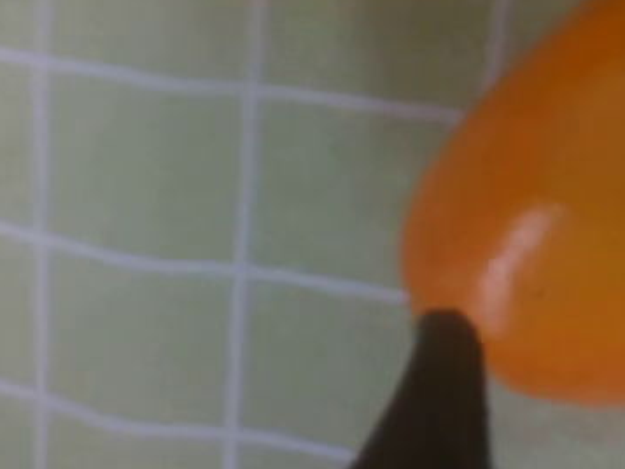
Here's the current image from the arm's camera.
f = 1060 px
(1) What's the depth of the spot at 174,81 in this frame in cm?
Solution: 23.1 centimeters
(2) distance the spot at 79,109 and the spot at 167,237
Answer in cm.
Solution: 3.4 centimeters
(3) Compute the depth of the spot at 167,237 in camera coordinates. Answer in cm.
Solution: 24.0 centimeters
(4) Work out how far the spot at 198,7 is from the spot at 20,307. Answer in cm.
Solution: 8.5 centimeters
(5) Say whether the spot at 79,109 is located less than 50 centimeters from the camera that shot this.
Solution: yes
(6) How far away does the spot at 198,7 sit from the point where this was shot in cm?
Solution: 22.5 centimeters
